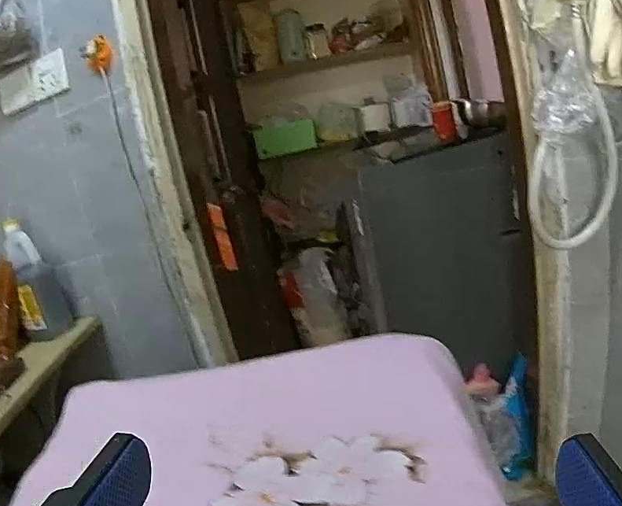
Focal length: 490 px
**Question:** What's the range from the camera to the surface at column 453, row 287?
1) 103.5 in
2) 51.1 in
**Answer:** 2

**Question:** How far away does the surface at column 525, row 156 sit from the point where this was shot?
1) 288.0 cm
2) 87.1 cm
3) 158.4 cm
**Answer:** 2

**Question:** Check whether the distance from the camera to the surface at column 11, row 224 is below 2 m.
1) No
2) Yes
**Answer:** 2

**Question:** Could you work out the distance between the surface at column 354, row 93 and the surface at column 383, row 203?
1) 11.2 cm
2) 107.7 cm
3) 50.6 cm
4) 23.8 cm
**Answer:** 2

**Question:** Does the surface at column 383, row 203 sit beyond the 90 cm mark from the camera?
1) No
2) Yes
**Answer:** 2

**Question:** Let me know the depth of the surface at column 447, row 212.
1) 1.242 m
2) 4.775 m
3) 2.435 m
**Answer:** 1

